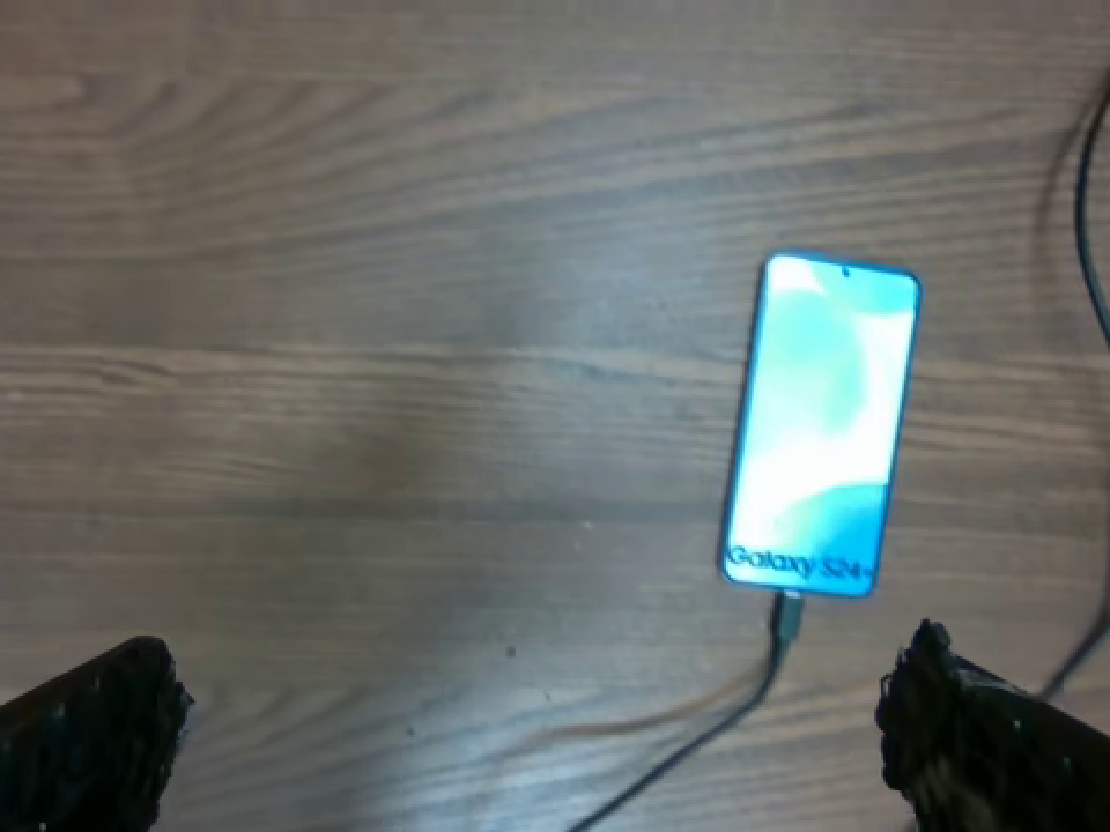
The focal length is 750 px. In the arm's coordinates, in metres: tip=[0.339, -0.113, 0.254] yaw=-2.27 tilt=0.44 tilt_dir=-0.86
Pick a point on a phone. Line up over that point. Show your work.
Phone: at (840, 308)
Going straight down, the gripper lands at: (504, 473)
Error right in the image ≈ 0.158 m
Error up in the image ≈ 0.079 m
Image right, in the arm's axes = (cos(yaw), sin(yaw)) = (cos(-2.27), sin(-2.27)) = (-0.644, -0.765)
Image up, in the arm's axes = (-sin(yaw), cos(yaw)) = (0.765, -0.644)
Move = error right × image right + error up × image up = 0.158 × (-0.644, -0.765) + 0.079 × (0.765, -0.644) = (-0.041, -0.172) m
New position = tip + move = (0.339, -0.113) + (-0.041, -0.172) = (0.298, -0.285) m
Length of the move = √((-0.041)² + (-0.172)²) = 0.177 m
Already lined up (within 0.02 m)? 0.177 ≥ 0.02, so no
